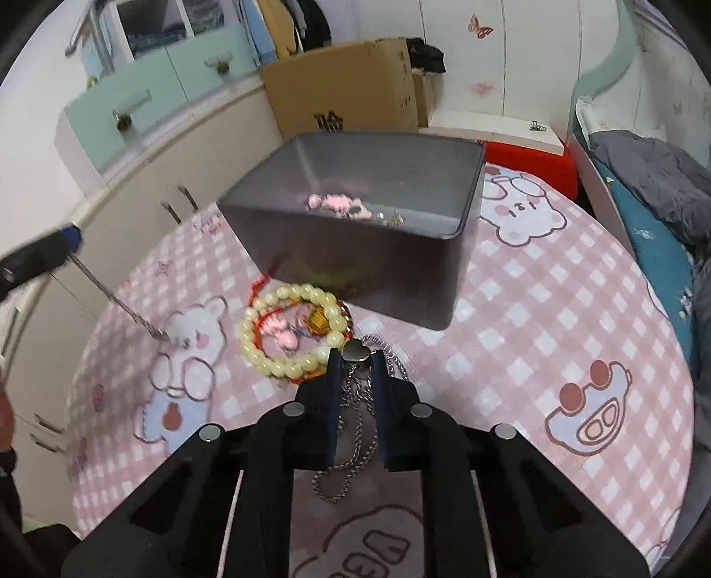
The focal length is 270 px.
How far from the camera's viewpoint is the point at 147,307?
0.683 feet

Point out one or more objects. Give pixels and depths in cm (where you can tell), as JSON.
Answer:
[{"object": "heart pendant", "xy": [357, 350], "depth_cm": 12.1}, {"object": "silver chain", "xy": [358, 439]}, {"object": "cream bead bracelet", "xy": [289, 334]}]

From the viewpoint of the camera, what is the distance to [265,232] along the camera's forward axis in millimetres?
145

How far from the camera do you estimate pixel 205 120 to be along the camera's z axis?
60.8 centimetres

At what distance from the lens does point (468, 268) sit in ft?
0.535

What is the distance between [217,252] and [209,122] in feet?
2.230

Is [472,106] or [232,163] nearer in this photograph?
[232,163]

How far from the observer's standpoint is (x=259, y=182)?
17.3cm

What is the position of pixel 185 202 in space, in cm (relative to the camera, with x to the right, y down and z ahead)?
(-47.7, -24.5, 63.9)

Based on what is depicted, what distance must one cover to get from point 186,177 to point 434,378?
0.796 m

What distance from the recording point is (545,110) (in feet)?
2.968

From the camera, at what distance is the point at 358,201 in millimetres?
216

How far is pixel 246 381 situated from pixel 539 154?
49.87 inches

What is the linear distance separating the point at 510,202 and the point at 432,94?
127.7 centimetres

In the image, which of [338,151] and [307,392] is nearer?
[307,392]

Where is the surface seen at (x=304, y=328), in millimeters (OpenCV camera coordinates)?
(-30, 23, 161)

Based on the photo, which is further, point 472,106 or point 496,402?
point 472,106

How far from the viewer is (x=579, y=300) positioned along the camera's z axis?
129 millimetres
